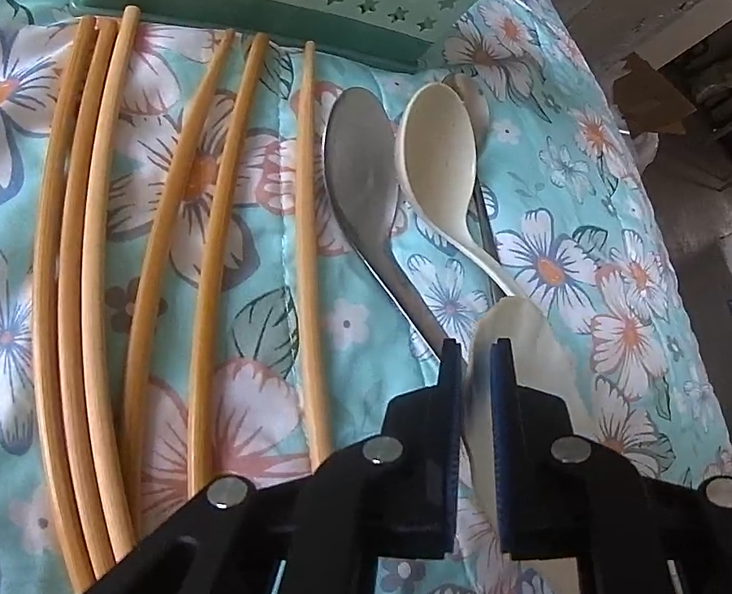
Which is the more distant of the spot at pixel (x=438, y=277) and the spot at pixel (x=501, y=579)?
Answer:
the spot at pixel (x=438, y=277)
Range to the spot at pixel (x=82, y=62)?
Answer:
0.139 m
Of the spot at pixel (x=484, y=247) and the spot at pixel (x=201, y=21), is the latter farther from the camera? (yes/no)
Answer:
no
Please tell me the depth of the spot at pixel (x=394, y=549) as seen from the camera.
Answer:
0.075 m
